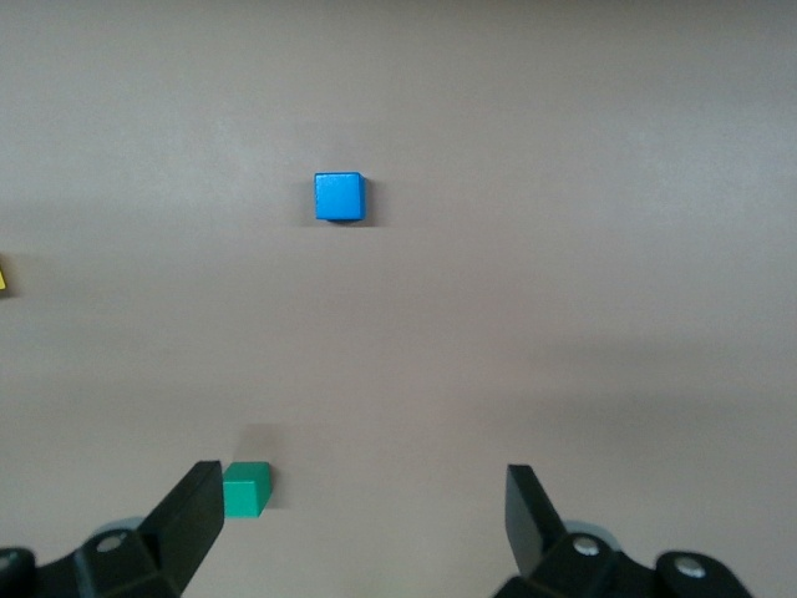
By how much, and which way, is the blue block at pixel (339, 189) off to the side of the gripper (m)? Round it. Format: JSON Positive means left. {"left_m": 0.05}
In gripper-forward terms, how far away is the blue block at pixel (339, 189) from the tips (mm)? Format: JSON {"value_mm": 375}
